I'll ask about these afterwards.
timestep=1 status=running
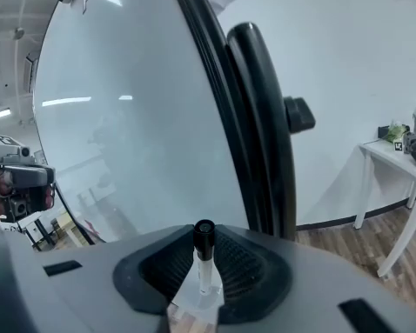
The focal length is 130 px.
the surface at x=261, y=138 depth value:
7.6 centimetres.
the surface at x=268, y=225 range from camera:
10.5 centimetres.
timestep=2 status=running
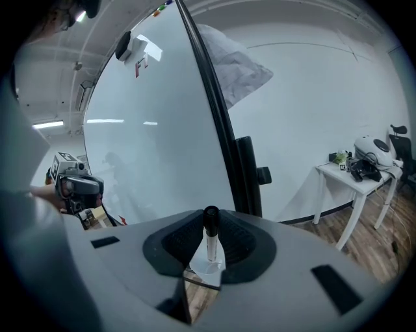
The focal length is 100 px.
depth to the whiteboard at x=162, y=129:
16.6 centimetres.
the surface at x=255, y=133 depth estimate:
16.6 centimetres.
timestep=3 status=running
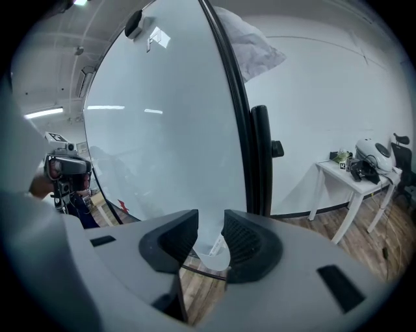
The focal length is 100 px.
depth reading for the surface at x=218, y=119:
13.9 centimetres.
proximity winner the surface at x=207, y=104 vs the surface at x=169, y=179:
The surface at x=207, y=104.
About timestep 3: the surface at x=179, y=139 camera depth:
17.2 centimetres.
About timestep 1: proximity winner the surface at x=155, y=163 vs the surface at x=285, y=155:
The surface at x=285, y=155.
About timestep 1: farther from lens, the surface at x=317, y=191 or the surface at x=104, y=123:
The surface at x=317, y=191.
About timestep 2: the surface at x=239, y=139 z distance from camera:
11.3 centimetres.
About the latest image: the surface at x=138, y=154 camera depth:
22.8 centimetres.
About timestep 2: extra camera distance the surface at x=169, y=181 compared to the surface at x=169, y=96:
4.3 centimetres.
